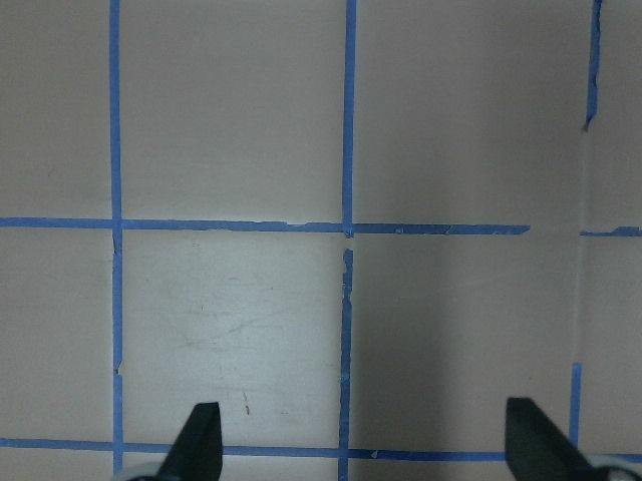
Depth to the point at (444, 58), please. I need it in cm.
47.0 cm.
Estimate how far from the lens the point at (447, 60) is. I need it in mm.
470 mm.
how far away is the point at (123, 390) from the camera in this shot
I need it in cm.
49.6 cm.
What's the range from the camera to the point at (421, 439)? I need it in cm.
49.4 cm.
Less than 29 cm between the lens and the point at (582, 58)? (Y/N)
N.
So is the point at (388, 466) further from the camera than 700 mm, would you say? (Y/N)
N.
